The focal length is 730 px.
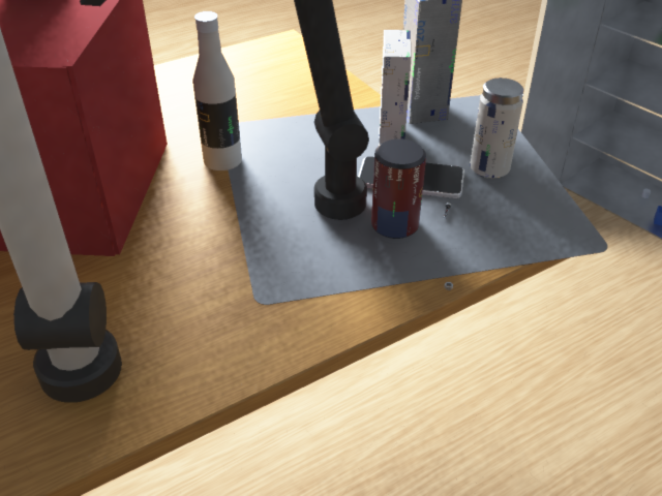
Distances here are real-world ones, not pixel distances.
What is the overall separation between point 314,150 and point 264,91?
0.690 feet

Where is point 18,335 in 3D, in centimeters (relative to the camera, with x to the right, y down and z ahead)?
(-31.1, 8.7, 72.9)

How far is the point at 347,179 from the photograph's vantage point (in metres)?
0.99

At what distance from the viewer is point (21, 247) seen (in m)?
0.66

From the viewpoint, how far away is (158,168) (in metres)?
1.12

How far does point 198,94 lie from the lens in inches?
40.82

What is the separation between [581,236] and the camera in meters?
1.00

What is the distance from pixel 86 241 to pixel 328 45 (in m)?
0.40

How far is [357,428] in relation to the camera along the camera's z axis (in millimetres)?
1671

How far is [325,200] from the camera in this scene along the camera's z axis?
1.00 meters

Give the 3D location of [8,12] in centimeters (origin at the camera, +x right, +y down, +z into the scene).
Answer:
(-39.3, -28.7, 89.5)

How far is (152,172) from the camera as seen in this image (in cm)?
109.7

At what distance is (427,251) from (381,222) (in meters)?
0.07

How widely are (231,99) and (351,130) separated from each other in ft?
0.70

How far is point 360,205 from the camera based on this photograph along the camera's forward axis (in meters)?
1.02

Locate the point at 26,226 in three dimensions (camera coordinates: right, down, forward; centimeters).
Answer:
(-27.0, -1.9, 65.0)

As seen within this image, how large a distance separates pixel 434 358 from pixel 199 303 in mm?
1039
